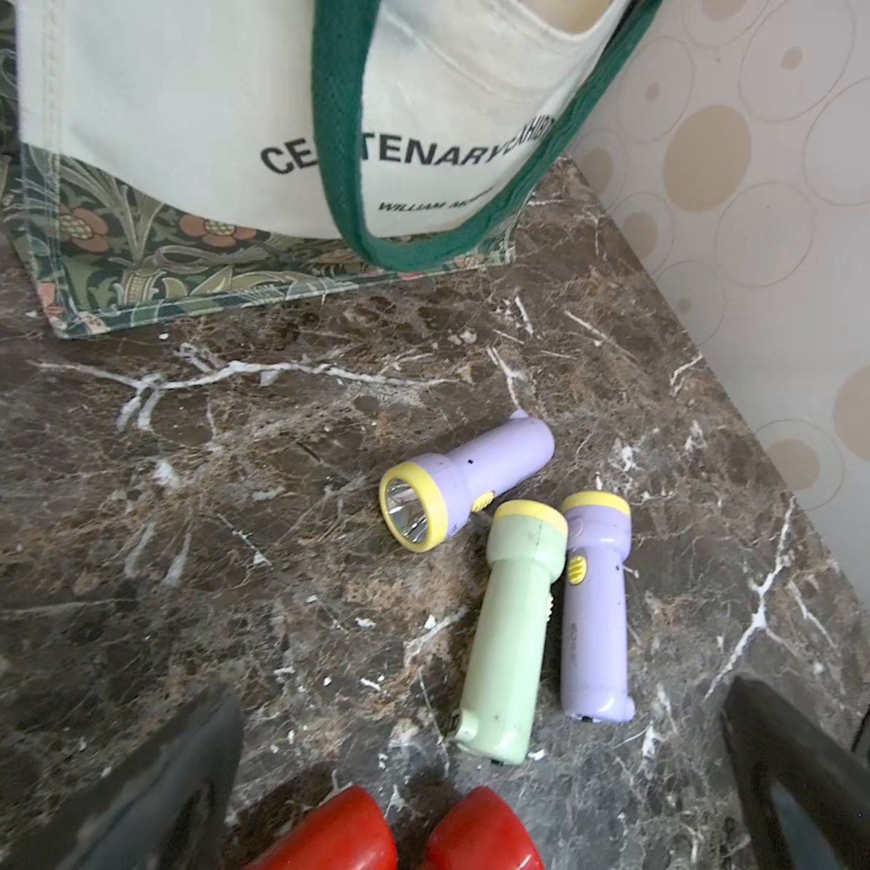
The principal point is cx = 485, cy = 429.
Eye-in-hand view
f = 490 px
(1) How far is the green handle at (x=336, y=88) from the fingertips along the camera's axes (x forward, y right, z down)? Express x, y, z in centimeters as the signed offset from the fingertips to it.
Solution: (5.9, -4.6, -15.3)
